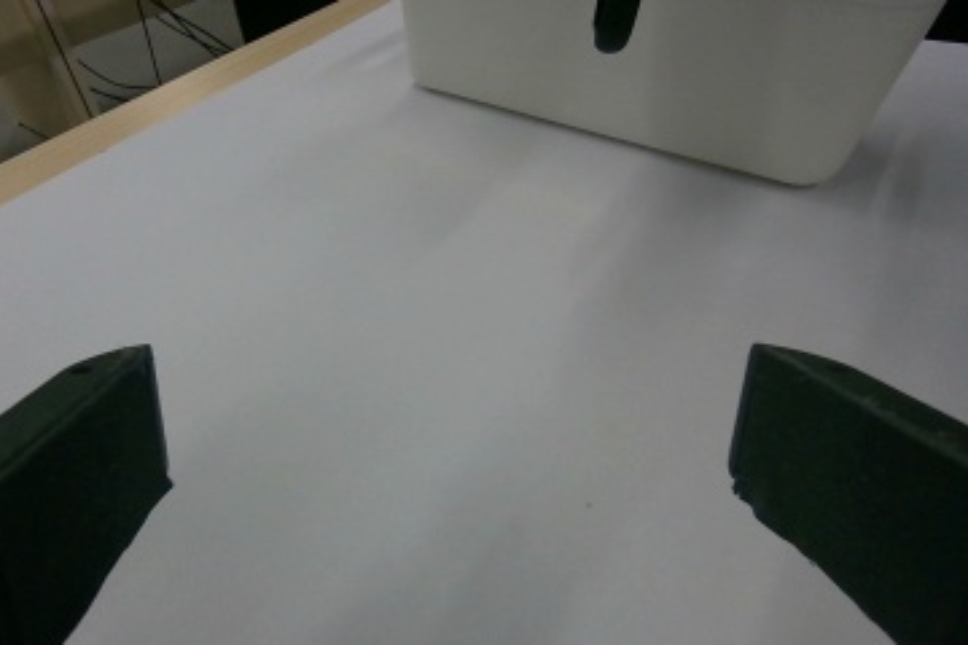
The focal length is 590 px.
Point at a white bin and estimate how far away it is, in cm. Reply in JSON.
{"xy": [743, 87], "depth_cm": 28.5}
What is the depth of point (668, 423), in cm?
21.4
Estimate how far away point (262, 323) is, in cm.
25.9
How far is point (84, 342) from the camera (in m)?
0.256
